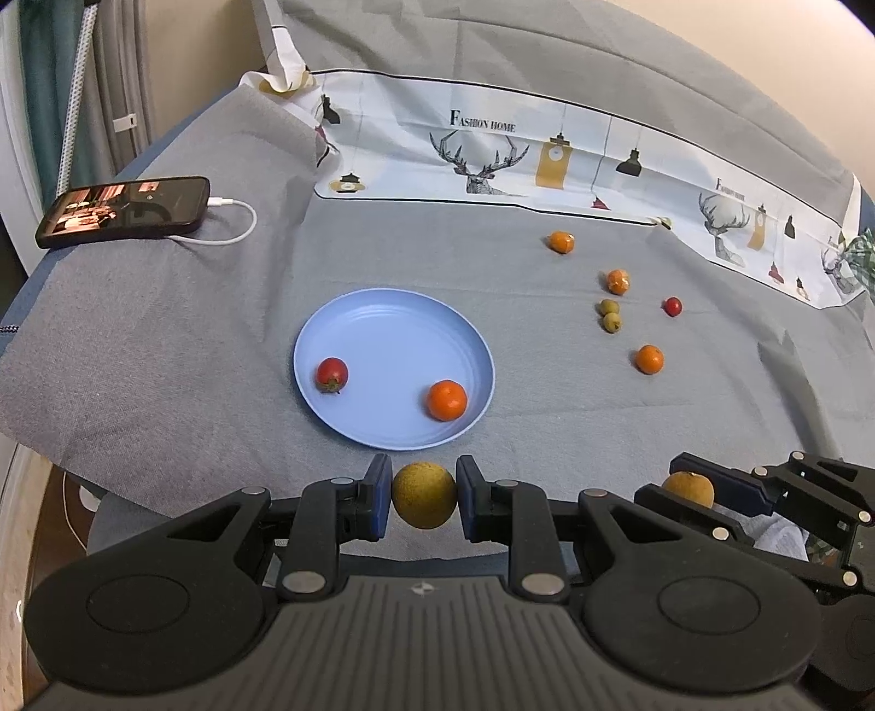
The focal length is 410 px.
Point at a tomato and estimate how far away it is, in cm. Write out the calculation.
Pixel: (332, 374)
Opposite edges: (331, 357), (331, 392)
Apparent span = 392 - 357 = 35 px
Physical span ~ 3.3 cm
Distance from the camera = focal length * physical span / apparent span = 410 * 3.3 / 35 = 38.7 cm
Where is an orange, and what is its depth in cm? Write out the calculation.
Pixel: (447, 400)
Opposite edges: (426, 394), (466, 408)
Apparent span = sqrt((466 - 426)**2 + (408 - 394)**2) = 42 px
Physical span ~ 3.9 cm
Distance from the camera = focal length * physical span / apparent span = 410 * 3.9 / 42 = 38.1 cm
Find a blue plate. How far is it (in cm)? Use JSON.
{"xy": [394, 307], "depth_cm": 45.6}
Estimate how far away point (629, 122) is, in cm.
62.2
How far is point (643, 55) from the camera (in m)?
0.53
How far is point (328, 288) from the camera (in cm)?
47.2
